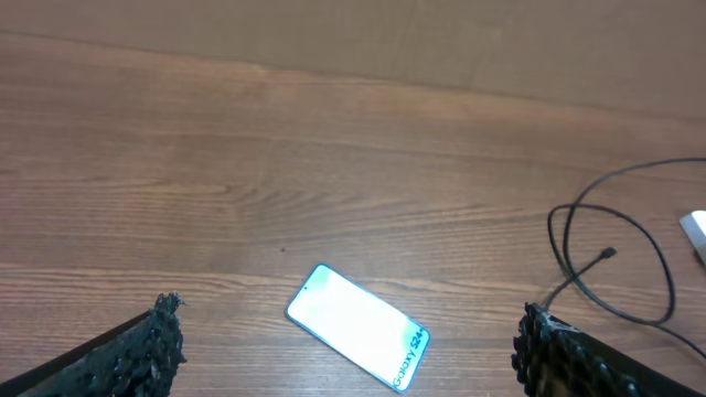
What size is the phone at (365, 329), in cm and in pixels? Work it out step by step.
Actual span ≈ 15.7 cm
Edge pixels: (302, 286), (418, 365)
Span in pixels = sqrt((418 - 302)^2 + (365 - 286)^2) = 140 px
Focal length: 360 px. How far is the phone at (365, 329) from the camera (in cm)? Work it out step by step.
Distance = focal length * actual span / span in pixels = 360 * 15.7 / 140 = 40.4 cm
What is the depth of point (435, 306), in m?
0.443
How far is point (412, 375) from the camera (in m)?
0.389
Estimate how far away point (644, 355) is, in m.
0.458
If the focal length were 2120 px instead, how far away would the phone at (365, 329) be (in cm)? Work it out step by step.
Distance = focal length * actual span / span in pixels = 2120 * 15.7 / 140 = 237.7 cm
